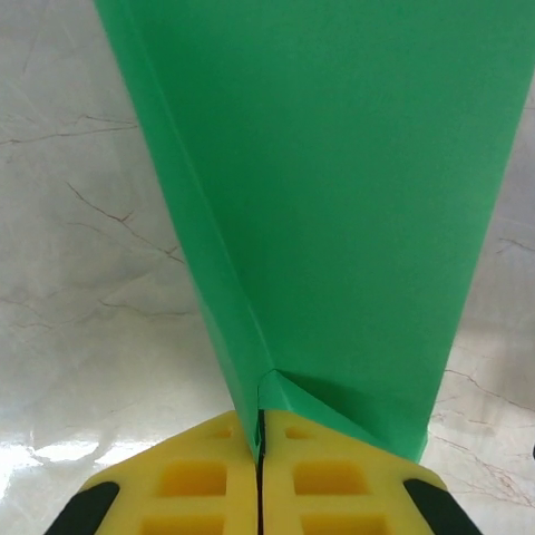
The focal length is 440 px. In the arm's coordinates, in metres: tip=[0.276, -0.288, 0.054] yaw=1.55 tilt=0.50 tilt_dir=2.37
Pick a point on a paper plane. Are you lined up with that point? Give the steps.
Paper plane: at (340, 201)
Spot straight below the gripper: (214, 379)
Offset right in the picture: about 0.038 m
Offset up in the picture: about 0.052 m
Picture right, in the arm's axes = (cos(yaw), sin(yaw)) = (cos(1.55), sin(1.55)) = (0.021, 1.000)
Picture up, in the arm's axes = (-sin(yaw), cos(yaw)) = (-1.000, 0.021)
Move = offset right * picture right + offset up * picture up = 0.038 * (0.021, 1.000) + 0.052 * (-1.000, 0.021) = (-0.051, 0.039) m
New position = tip + move = (0.276, -0.288) + (-0.051, 0.039) = (0.225, -0.249) m
Distance to move = sqrt((-0.051)^2 + 0.039^2) = 0.064 m
Lined up (within 0.02 m)? 0.064 >= 0.02, so no
